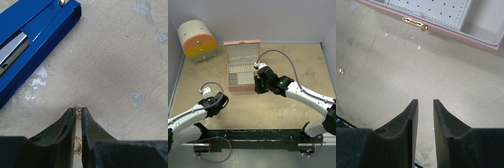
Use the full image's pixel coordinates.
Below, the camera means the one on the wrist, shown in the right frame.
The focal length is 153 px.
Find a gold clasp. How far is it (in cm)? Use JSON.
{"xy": [415, 23], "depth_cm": 20.8}
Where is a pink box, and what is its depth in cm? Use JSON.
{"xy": [485, 44], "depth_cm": 18.5}
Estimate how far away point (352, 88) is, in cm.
33.9
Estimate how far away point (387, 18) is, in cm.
28.9
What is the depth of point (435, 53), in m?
0.281
